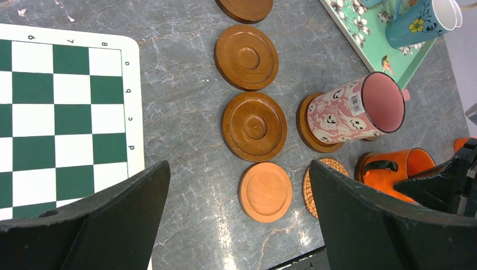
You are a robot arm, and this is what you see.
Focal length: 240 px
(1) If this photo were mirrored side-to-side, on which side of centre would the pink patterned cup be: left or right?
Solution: left
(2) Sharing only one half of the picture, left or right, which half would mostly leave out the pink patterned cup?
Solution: left
